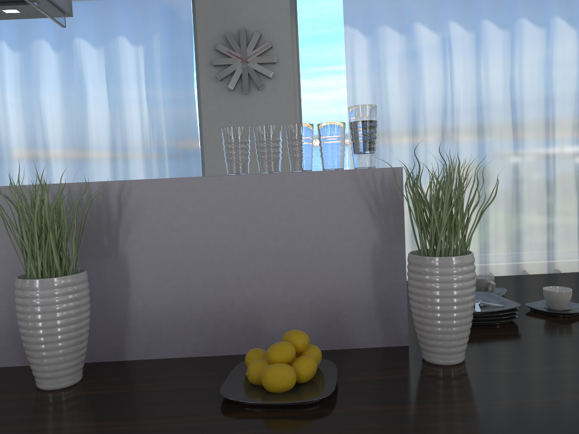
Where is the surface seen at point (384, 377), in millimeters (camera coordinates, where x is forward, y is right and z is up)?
(1058, 201, -339)

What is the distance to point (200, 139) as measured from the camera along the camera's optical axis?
170 inches

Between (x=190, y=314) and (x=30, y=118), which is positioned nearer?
(x=190, y=314)

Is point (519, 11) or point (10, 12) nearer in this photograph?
point (10, 12)

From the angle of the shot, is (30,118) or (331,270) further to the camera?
(30,118)

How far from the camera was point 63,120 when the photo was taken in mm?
4063

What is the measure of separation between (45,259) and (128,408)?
35cm

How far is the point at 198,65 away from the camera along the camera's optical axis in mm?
4266

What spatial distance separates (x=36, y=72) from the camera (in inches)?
162

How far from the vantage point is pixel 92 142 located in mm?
4153

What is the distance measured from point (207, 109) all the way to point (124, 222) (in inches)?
117

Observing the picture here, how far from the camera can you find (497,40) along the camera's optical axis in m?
4.11

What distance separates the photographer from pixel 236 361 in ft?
3.93

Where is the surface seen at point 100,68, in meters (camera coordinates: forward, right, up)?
(4.05, -1.53, 1.20)

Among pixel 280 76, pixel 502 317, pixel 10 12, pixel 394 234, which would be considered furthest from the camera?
pixel 280 76

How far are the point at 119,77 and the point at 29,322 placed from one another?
3466mm

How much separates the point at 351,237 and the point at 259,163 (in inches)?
11.5

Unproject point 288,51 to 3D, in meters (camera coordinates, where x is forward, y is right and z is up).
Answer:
(4.02, -0.01, 1.33)

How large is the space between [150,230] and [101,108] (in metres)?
3.23

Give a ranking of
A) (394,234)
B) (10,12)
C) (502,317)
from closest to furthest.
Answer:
(394,234) < (502,317) < (10,12)

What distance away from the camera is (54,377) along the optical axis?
1.07 meters

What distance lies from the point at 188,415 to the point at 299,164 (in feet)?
2.06

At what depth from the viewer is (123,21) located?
13.4 ft
